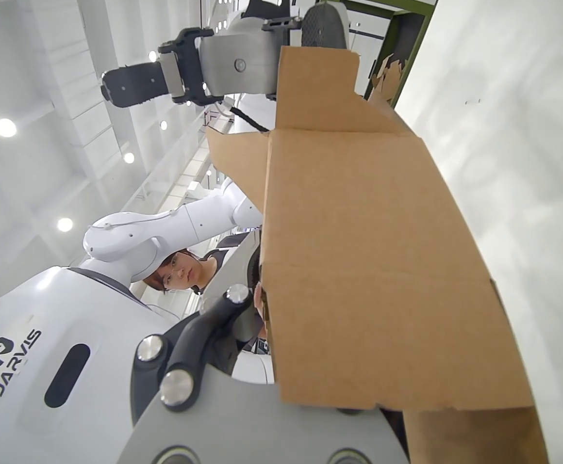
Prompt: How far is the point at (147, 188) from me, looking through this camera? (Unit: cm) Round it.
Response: 522 centimeters.

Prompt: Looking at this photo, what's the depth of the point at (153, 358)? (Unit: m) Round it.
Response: 0.06 meters.

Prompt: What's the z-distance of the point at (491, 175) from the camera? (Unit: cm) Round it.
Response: 24 centimeters.

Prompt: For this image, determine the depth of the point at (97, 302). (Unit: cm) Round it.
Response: 31 centimeters.

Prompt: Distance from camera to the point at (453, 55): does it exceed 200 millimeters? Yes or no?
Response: Yes.

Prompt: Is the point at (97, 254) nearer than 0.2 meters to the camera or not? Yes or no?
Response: No.

